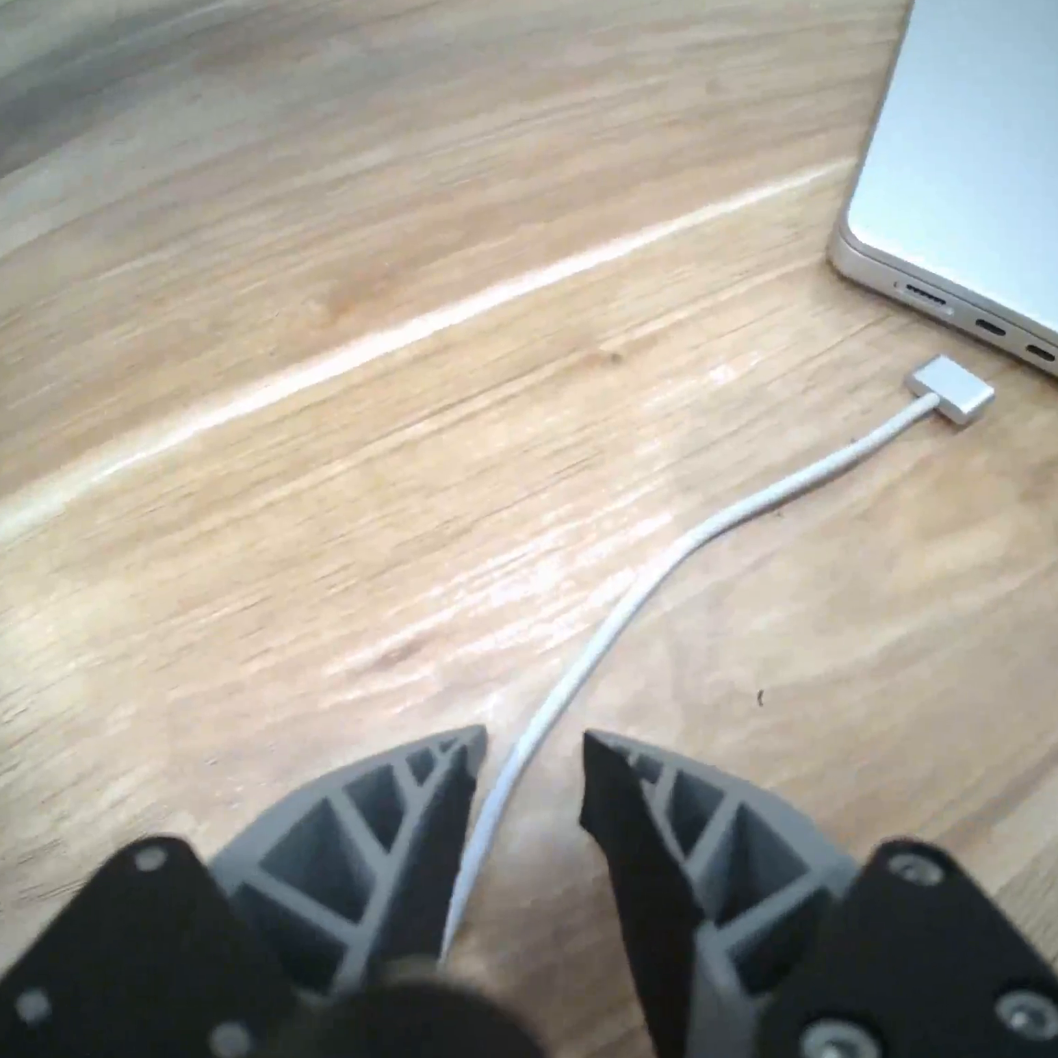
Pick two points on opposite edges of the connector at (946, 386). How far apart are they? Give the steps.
Physical size ≈ 1.8 cm
Endpoints: (920, 368), (981, 411)
Size in pixels = sqrt((981 - 920)^2 + (411 - 368)^2) = 75 px
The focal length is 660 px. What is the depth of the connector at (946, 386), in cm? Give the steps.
Depth = focal length * physical size / size in pixels = 660 * 1.8 / 75 = 15.8 cm
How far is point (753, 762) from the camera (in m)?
0.125
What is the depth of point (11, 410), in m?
0.151
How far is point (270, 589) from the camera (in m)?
0.135
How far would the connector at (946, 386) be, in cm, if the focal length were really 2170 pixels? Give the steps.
Depth = focal length * physical size / size in pixels = 2170 * 1.8 / 75 = 52.1 cm
